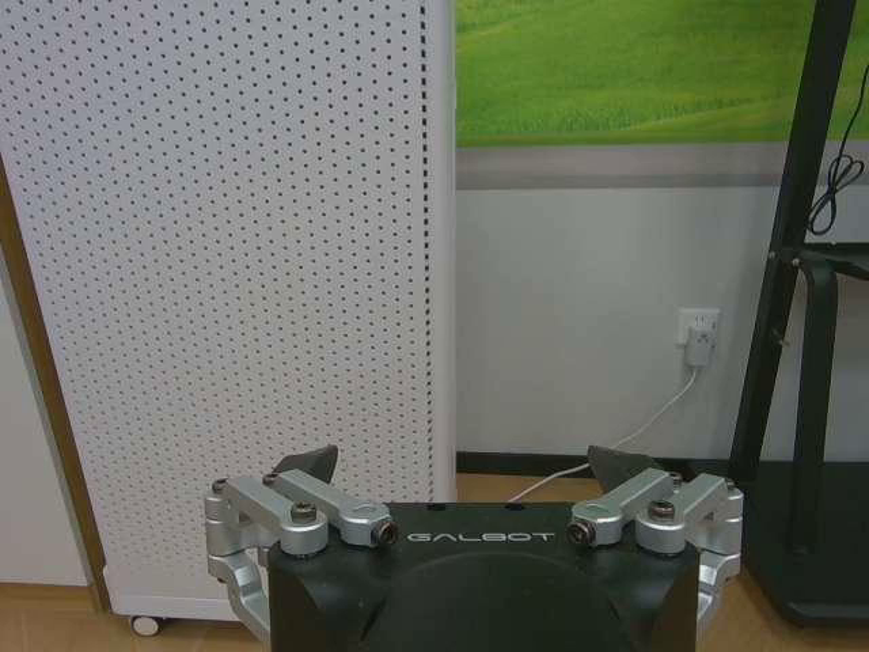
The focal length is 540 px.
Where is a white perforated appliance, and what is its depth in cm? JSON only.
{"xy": [231, 166], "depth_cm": 62.7}
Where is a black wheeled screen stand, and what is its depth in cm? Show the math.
Location: (807, 503)
Edge pixels: (799, 91), (799, 622)
Span in the image = 622 - 91 = 531 px
Real span ≈ 87.3 cm
Distance = focal length · real span / span in the image = 540 · 87.3 / 531 = 88.8 cm
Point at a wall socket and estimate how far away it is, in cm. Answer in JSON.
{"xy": [701, 318], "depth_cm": 115.6}
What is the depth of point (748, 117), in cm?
103.0
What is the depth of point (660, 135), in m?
1.053
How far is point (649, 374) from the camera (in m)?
1.215
